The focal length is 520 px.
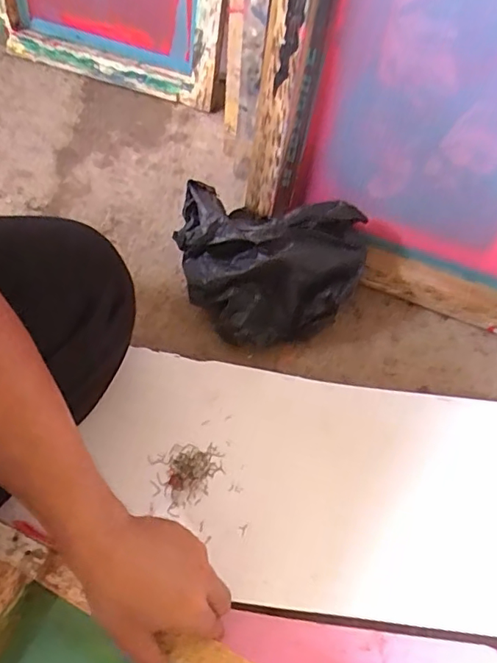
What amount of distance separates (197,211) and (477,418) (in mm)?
379

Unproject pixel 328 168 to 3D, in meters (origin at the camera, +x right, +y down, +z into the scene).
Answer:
(0.090, -0.184, 0.588)

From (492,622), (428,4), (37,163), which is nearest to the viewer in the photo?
(428,4)

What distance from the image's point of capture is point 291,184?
0.61m

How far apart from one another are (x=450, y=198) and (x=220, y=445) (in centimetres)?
35.7

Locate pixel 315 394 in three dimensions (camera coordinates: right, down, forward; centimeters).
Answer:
(7.4, 6.9, 57.2)

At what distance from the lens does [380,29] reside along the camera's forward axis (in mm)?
478

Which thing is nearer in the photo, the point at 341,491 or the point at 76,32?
the point at 341,491

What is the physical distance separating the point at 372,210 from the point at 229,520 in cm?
37.6

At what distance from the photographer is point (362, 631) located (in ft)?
1.54

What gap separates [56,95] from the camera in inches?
29.88

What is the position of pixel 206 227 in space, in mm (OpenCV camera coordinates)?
(-43, -107, 533)

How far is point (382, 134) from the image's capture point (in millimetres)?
538

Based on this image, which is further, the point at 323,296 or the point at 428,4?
the point at 323,296

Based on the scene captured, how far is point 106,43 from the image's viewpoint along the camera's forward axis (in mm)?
765

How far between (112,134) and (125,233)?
0.545ft

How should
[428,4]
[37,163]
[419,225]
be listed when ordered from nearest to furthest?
[428,4]
[419,225]
[37,163]

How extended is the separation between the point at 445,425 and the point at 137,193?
48.2 centimetres

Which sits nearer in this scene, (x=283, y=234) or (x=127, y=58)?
(x=283, y=234)

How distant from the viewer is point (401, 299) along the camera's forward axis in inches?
24.77

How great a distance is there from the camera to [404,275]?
0.62 m

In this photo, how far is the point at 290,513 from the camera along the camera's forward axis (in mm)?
517

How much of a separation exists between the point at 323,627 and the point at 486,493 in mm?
218
